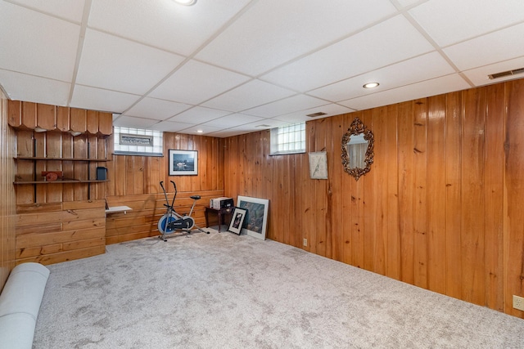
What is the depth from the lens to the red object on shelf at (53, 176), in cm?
374.6
